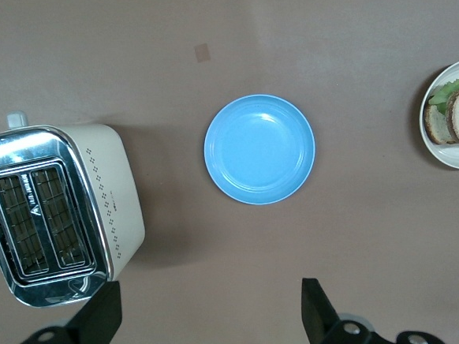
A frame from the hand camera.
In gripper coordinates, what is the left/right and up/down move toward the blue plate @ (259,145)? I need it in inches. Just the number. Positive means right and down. [2.3, -2.9]
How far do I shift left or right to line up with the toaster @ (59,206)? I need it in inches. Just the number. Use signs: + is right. -9.1
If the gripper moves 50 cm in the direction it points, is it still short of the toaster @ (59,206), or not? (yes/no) no
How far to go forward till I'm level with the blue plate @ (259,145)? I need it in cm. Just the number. 40.4
